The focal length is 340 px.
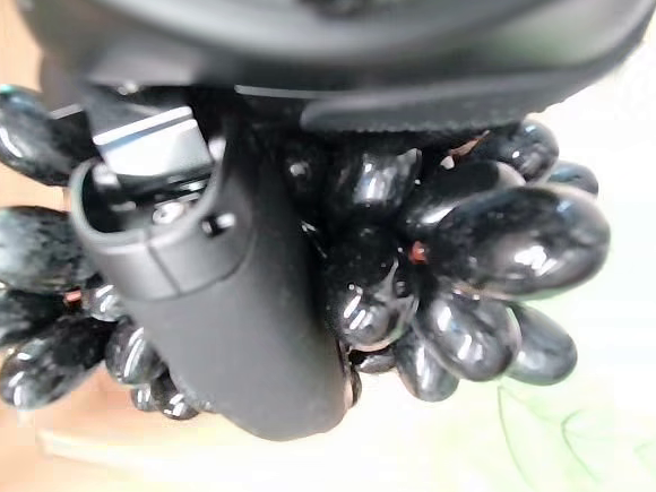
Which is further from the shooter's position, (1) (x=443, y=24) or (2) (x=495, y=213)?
(2) (x=495, y=213)

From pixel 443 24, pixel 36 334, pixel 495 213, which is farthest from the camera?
pixel 36 334

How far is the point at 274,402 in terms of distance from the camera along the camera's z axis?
0.252ft

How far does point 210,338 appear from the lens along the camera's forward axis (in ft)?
0.20

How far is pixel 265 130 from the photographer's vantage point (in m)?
0.07

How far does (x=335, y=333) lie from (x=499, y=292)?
0.107ft

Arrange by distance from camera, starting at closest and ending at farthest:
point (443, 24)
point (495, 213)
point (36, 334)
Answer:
point (443, 24)
point (495, 213)
point (36, 334)

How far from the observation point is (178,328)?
0.06 m

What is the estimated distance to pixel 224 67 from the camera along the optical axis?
0.153ft

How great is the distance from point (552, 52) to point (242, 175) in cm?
4.7

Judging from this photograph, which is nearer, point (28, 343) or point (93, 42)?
point (93, 42)

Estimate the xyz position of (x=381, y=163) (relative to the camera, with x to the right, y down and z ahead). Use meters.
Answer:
(0.011, -0.018, 0.073)

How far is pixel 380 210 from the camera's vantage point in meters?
0.08

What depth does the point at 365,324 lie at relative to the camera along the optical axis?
0.223ft

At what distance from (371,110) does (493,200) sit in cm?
2.8

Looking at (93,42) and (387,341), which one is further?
(387,341)

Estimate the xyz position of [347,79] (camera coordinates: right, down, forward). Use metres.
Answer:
(0.003, -0.023, 0.048)

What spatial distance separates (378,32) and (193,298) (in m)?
0.05

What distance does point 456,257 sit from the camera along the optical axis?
66 mm

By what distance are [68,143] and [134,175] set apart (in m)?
0.03

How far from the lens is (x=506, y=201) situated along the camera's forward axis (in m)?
0.06

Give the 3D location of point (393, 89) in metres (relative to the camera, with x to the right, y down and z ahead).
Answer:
(0.009, -0.023, 0.050)
